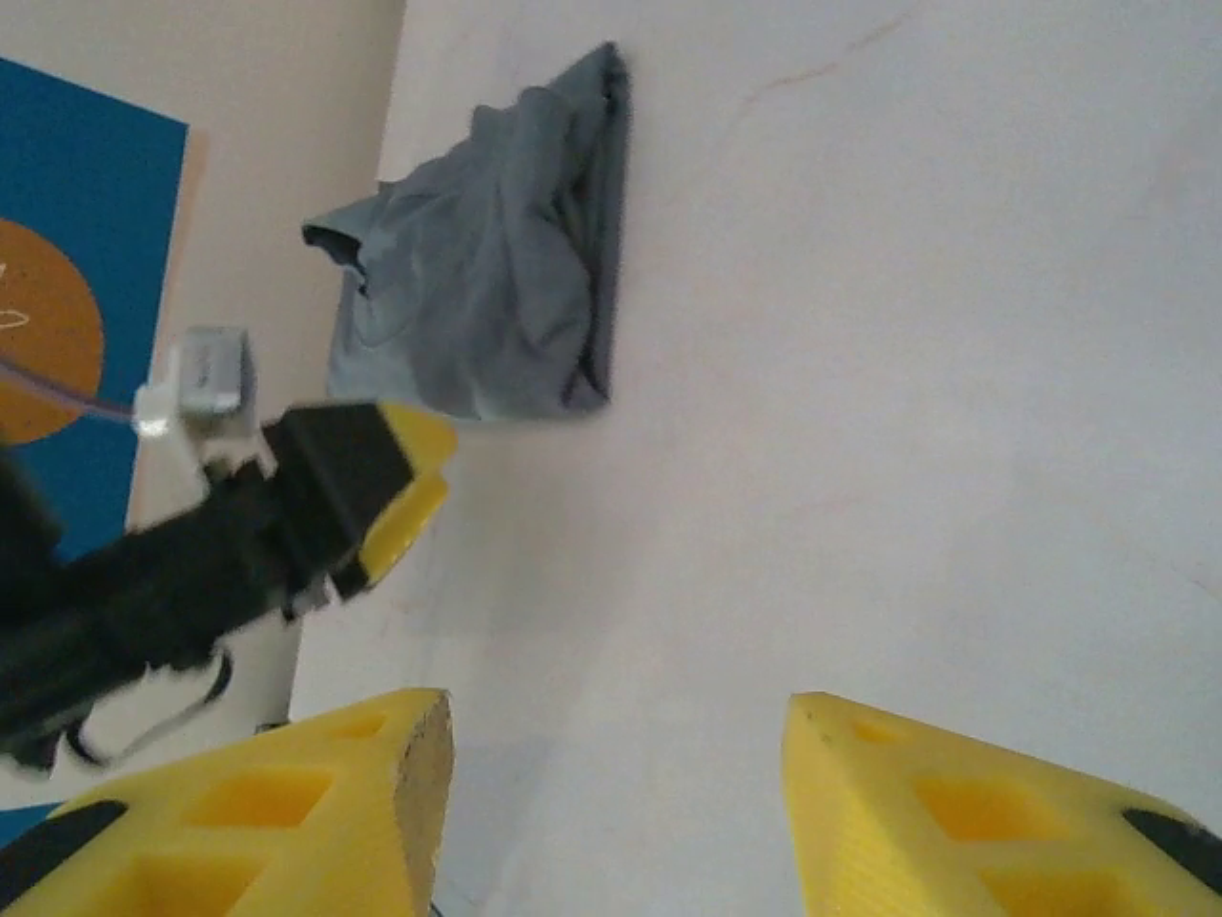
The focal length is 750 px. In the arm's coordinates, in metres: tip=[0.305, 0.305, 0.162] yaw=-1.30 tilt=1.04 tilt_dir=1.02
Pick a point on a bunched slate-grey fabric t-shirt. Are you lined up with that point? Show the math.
Bunched slate-grey fabric t-shirt: pixel (501, 268)
Where the gripper would land if lowered vertically: (1060, 675)
Error right in the image: about -0.197 m
Error up in the image: about 0.169 m
Image right, in the arm's axes = (cos(yaw), sin(yaw)) = (cos(-1.30), sin(-1.30)) = (0.267, -0.964)
Image up, in the arm's axes = (-sin(yaw), cos(yaw)) = (0.964, 0.267)
Move = error right * image right + error up * image up = -0.197 * (0.267, -0.964) + 0.169 * (0.964, 0.267) = (0.110, 0.235) m
Goal = tip + move = (0.305, 0.305) + (0.110, 0.235) = (0.415, 0.540) m
Distance to move = sqrt(0.110^2 + 0.235^2) = 0.259 m
Lined up (within 0.02 m)? 0.259 >= 0.02, so no
